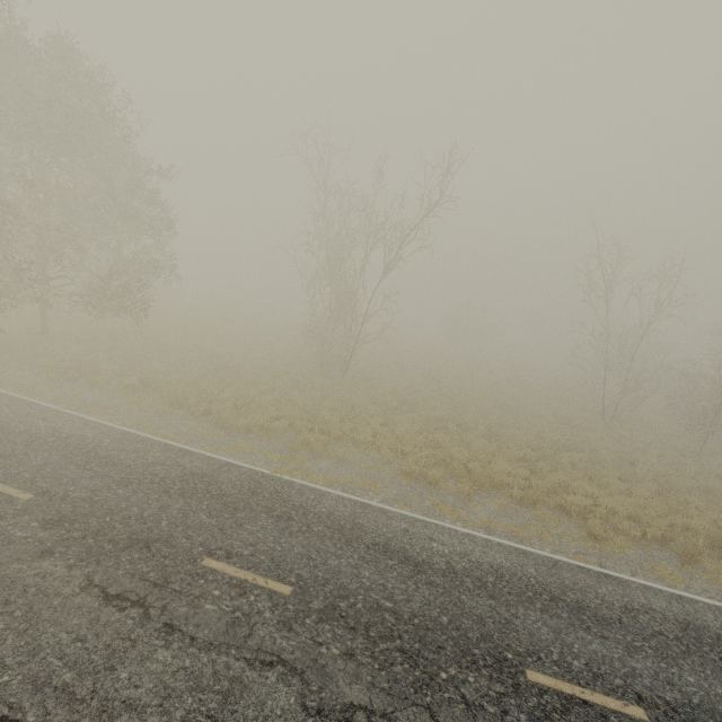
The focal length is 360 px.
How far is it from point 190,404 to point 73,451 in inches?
185

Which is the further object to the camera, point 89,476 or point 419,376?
point 419,376

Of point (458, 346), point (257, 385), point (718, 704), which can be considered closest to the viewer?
point (718, 704)

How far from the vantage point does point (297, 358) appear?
24.1 metres

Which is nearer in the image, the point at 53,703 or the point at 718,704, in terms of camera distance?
the point at 53,703

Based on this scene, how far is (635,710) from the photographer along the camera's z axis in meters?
5.58

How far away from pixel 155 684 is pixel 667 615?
9848mm

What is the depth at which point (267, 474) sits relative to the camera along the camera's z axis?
33.6 feet

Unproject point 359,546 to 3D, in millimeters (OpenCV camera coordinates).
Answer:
(-37, 4102, 7980)

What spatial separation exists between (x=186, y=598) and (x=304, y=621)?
1.98 m

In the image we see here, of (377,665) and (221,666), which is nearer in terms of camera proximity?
(221,666)

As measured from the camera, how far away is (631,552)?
1011cm

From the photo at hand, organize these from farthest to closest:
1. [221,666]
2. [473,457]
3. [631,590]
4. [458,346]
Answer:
[458,346] > [473,457] > [631,590] > [221,666]

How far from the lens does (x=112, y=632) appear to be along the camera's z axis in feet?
17.3

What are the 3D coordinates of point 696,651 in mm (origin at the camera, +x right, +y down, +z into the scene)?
(6442, 5576, 6930)

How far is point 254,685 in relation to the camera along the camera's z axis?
195 inches

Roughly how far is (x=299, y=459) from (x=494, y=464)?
23.3ft

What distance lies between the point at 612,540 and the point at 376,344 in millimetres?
28716

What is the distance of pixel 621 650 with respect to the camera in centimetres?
661

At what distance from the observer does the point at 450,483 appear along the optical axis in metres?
12.1

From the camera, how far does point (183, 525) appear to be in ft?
24.9

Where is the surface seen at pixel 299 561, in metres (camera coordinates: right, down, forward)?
(-1.23, 4.01, 7.23)
